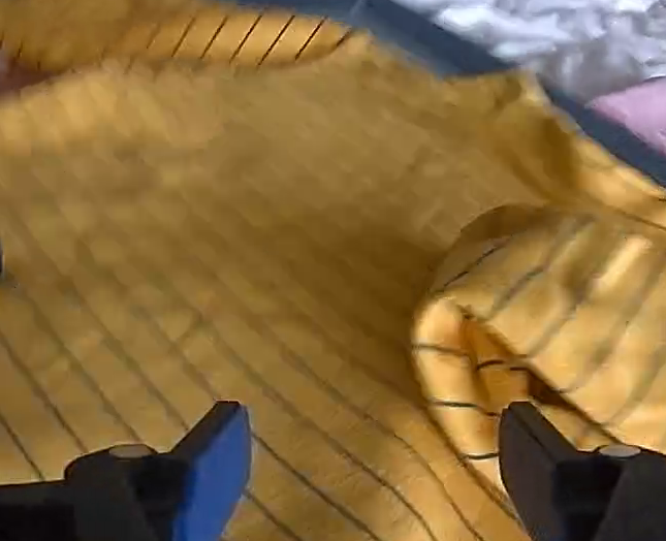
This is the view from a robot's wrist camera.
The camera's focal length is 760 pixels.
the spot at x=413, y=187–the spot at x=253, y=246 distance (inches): 2.9
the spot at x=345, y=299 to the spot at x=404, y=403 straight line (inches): 1.6
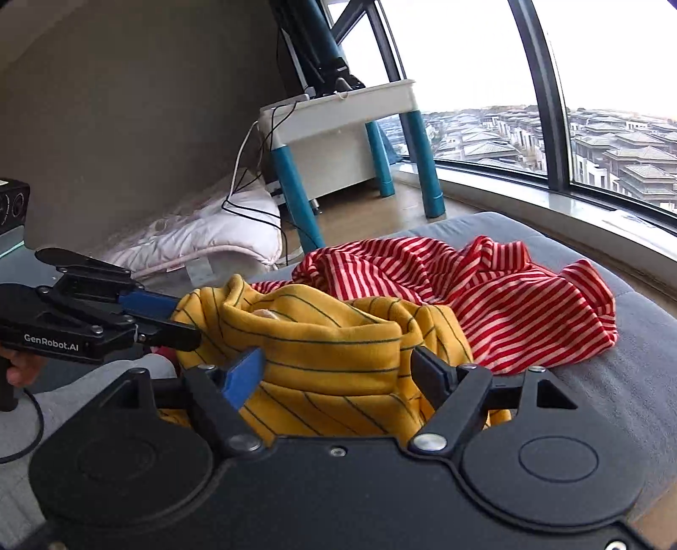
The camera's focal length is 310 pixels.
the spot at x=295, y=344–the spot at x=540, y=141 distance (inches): 35.7
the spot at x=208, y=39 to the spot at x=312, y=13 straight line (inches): 34.6
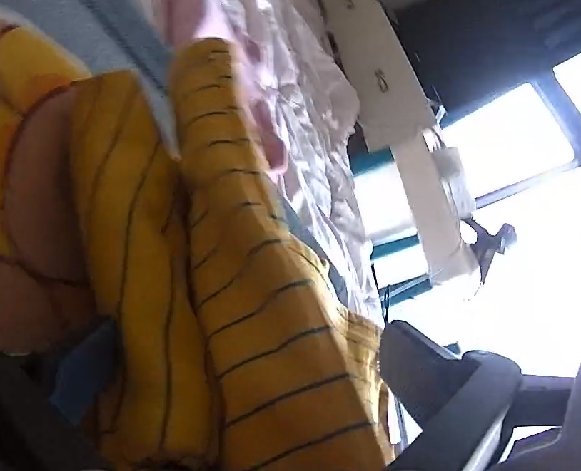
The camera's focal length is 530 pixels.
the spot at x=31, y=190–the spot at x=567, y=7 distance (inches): 84.6
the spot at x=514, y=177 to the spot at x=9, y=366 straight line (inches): 77.6
